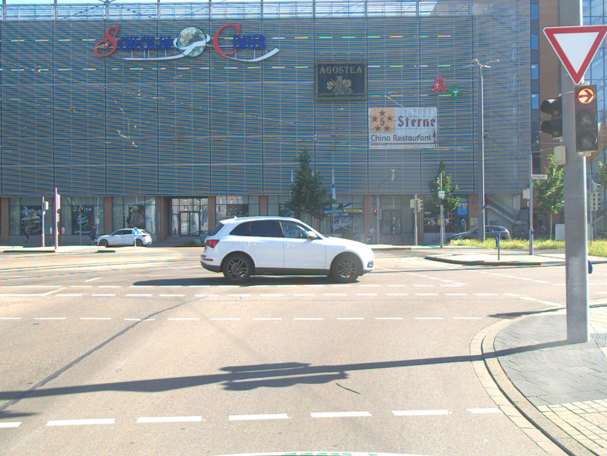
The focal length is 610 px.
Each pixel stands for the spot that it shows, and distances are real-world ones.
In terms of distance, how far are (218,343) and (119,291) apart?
613cm

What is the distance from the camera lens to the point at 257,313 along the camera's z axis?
34.5 ft

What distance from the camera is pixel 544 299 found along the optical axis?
1277 centimetres

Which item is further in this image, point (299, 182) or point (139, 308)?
point (299, 182)

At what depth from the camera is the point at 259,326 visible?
370 inches

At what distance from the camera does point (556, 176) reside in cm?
5468

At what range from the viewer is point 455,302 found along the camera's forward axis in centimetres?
1213

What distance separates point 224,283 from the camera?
1521 cm

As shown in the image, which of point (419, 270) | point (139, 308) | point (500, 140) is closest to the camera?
point (139, 308)

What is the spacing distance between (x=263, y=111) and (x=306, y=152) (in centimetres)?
1054

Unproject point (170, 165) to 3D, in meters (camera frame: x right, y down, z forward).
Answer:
(-13.68, -6.08, 62.65)

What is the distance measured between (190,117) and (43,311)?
2146 inches

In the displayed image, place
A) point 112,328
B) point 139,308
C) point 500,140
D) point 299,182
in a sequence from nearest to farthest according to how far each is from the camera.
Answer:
point 112,328, point 139,308, point 299,182, point 500,140

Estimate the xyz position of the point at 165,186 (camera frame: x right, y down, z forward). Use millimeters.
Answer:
(-14095, -4111, 62582)

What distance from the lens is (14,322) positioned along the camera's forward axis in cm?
918

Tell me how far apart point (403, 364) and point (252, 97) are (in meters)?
57.7

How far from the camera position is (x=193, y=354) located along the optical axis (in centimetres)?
730

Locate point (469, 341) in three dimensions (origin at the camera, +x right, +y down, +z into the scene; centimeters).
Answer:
(229, 148, 849)

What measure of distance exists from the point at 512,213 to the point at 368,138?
696 inches

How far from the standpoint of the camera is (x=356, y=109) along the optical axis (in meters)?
62.5

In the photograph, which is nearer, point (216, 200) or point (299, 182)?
point (299, 182)

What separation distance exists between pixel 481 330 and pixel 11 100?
235 feet

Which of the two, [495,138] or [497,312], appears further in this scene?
[495,138]
